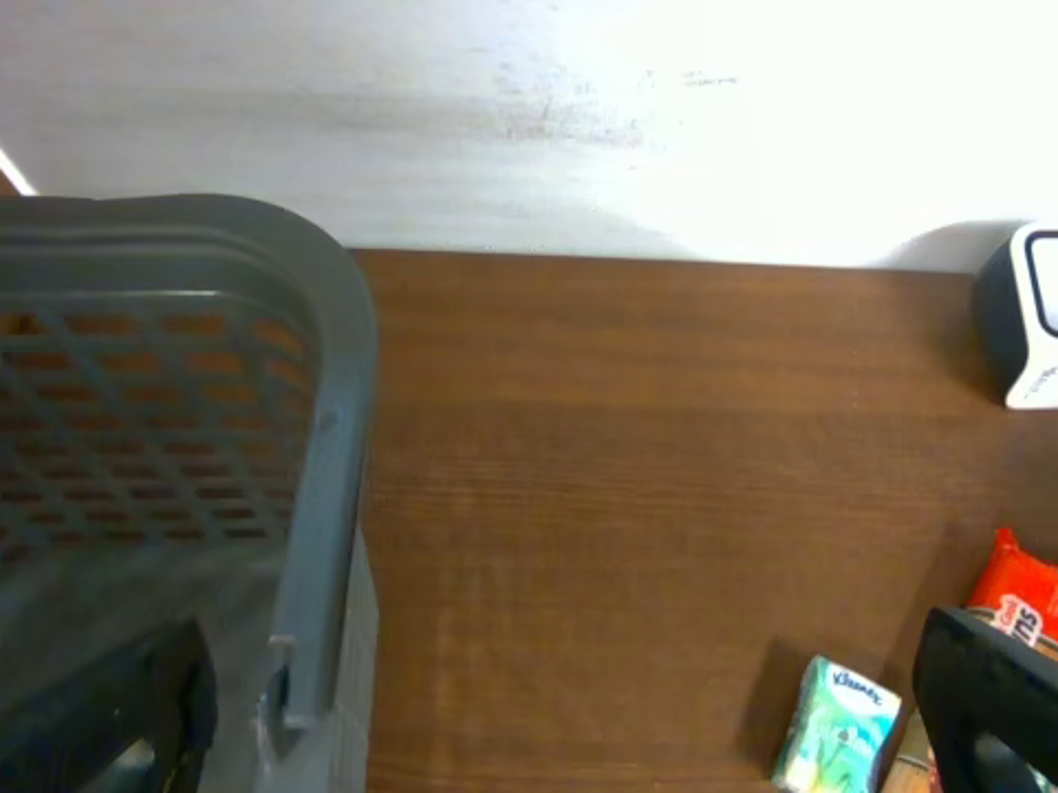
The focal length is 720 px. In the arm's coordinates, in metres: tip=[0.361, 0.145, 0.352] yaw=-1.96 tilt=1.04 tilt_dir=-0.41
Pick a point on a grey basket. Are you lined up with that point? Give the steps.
Grey basket: at (117, 344)
Spot straight below the gripper: below the picture
Error right in the picture ≈ -0.174 m
Error up in the picture ≈ 0.147 m
Picture right, in the arm's axes = (cos(yaw), sin(yaw)) = (cos(-1.96), sin(-1.96)) = (-0.379, -0.925)
Picture up, in the arm's axes = (-sin(yaw), cos(yaw)) = (0.925, -0.379)
Move = error right × picture right + error up × picture up = -0.174 × (-0.379, -0.925) + 0.147 × (0.925, -0.379) = (0.202, 0.105) m
New position = tip + move = (0.361, 0.145) + (0.202, 0.105) = (0.563, 0.250) m
Length of the move = √(0.202² + 0.105²) = 0.228 m
Lined up (within 0.02 m)? 0.228 ≥ 0.02, so no
